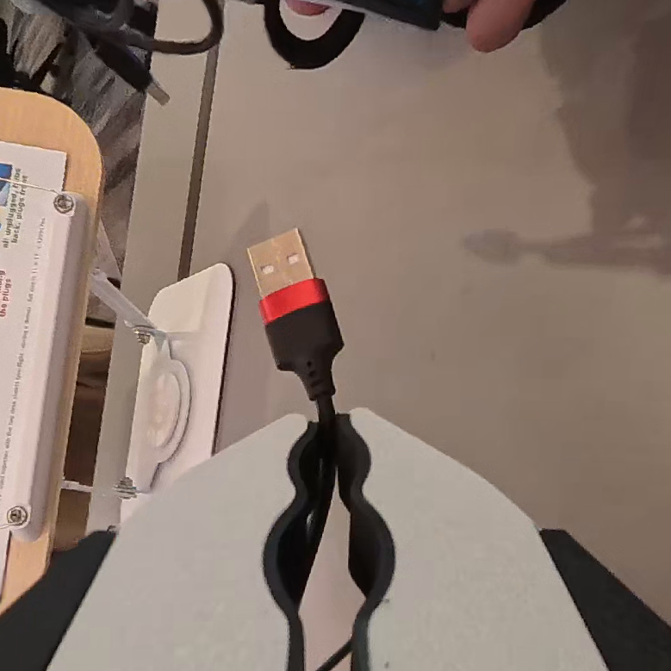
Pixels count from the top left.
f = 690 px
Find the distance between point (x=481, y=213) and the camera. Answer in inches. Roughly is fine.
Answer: About 13 inches.
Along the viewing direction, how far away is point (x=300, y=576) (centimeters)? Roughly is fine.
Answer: About 10 centimeters.
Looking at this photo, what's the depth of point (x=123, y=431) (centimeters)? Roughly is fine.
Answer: About 67 centimeters.
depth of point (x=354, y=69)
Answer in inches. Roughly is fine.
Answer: About 18 inches.
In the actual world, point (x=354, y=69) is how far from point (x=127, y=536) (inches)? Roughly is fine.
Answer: About 17 inches.
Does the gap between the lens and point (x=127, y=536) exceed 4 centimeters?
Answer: Yes.
